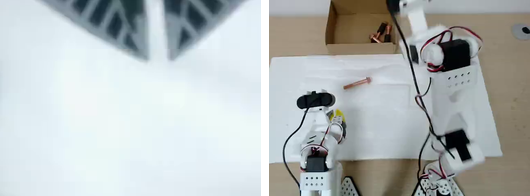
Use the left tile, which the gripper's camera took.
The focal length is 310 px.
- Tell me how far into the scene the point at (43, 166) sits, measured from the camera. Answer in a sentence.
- The camera's distance to the point at (43, 166) comes out to 12.4 inches.
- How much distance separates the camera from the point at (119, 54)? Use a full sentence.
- The photo places the point at (119, 54) at a depth of 13.5 inches.
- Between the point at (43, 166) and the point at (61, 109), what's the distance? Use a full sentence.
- A straight line from the point at (43, 166) to the point at (61, 109) would be 2.5 inches long.
